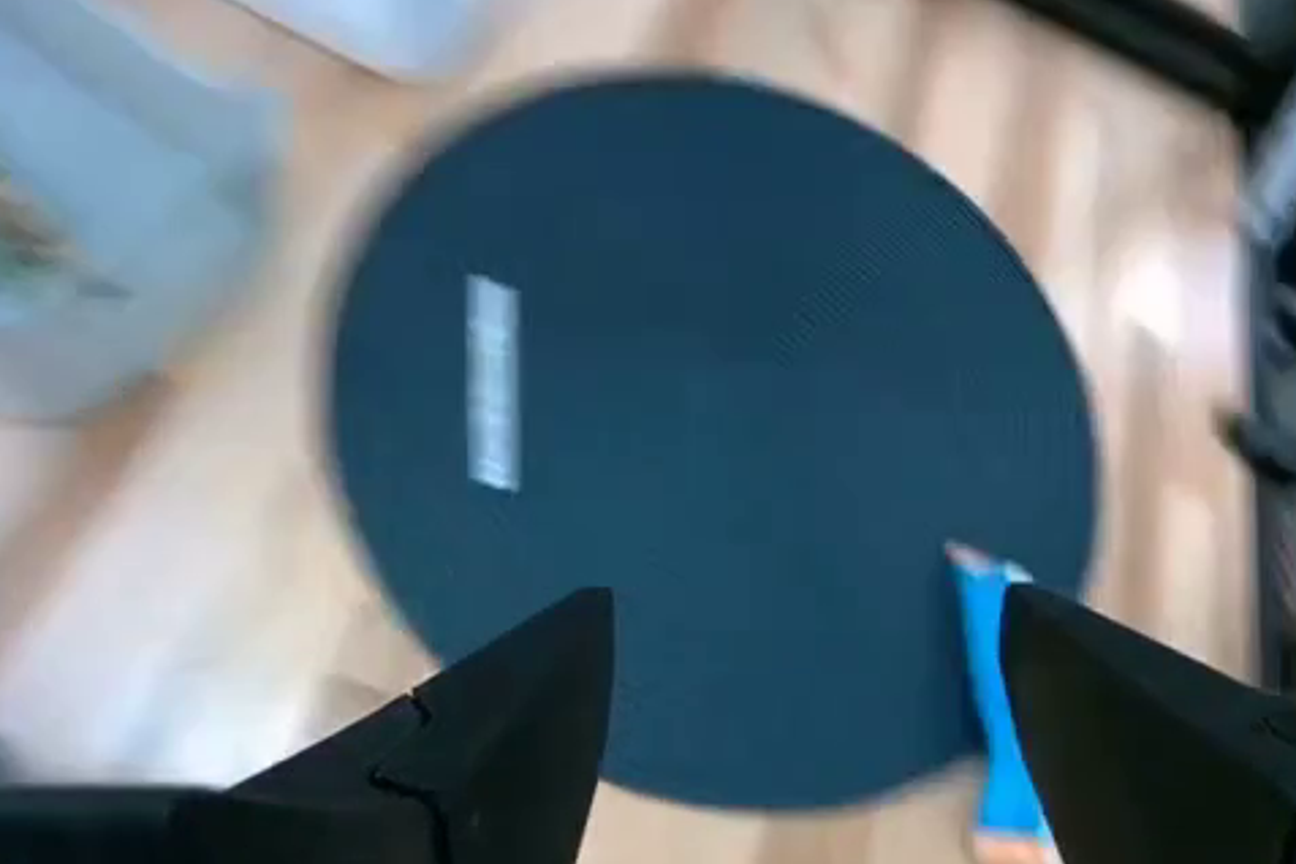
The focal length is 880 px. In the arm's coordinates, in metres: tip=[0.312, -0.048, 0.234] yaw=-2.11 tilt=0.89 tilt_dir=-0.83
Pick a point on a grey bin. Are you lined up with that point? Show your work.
Grey bin: pixel (134, 145)
Going straight down, the gripper lands at: (537, 833)
Offset right in the image ~ -0.197 m
Offset up in the image ~ 0.262 m
Image right, in the arm's axes = (cos(yaw), sin(yaw)) = (cos(-2.11), sin(-2.11)) = (-0.513, -0.858)
Image up, in the arm's axes = (-sin(yaw), cos(yaw)) = (0.858, -0.513)
Move = offset right * image right + offset up * image up = -0.197 * (-0.513, -0.858) + 0.262 * (0.858, -0.513) = (0.326, 0.035) m
Goal = tip + move = (0.312, -0.048) + (0.326, 0.035) = (0.638, -0.013) m
Length of the move = sqrt(0.326**2 + 0.035**2) = 0.328 m
Lined up (within 0.02 m)? 0.328 >= 0.02, so no
